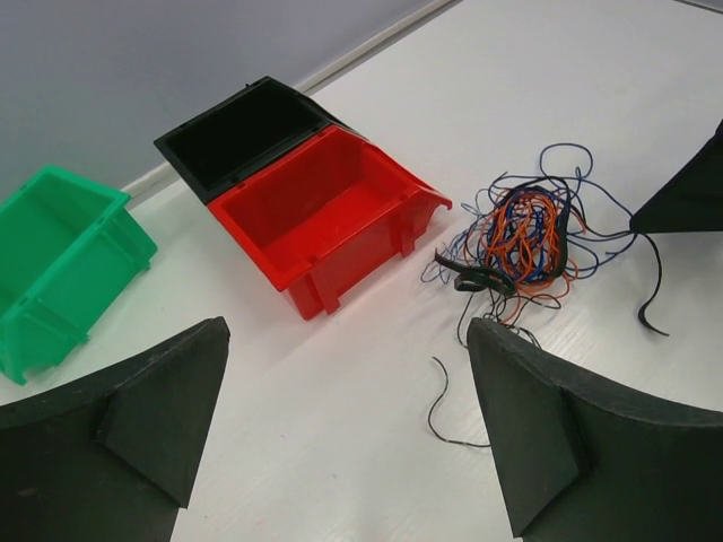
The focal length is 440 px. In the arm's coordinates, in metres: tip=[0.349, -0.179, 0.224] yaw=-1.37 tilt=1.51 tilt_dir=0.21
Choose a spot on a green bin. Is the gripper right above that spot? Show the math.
Green bin: pixel (73, 247)
Where the gripper would land: (403, 466)
Gap right in the image ≈ -0.265 m
Gap up in the image ≈ 0.164 m
Image right, in the arm's axes = (cos(yaw), sin(yaw)) = (cos(-1.37), sin(-1.37)) = (0.199, -0.980)
Image up, in the arm's axes = (-sin(yaw), cos(yaw)) = (0.980, 0.199)
Move = gap right × image right + gap up × image up = -0.265 × (0.199, -0.980) + 0.164 × (0.980, 0.199) = (0.108, 0.292) m
New position = tip + move = (0.349, -0.179) + (0.108, 0.292) = (0.457, 0.113) m
Distance to move = √(0.108² + 0.292²) = 0.311 m
Lined up (within 0.02 m)? 0.311 ≥ 0.02, so no
